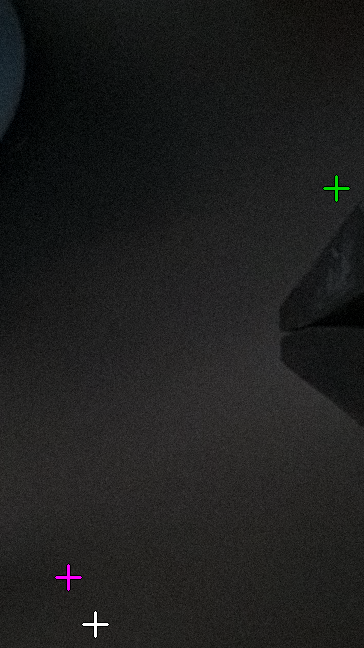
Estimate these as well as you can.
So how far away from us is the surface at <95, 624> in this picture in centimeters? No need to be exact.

24 cm.

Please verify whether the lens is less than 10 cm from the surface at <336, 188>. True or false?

False.

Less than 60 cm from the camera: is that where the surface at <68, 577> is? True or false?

True.

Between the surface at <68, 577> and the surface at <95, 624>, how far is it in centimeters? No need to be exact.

2 cm.

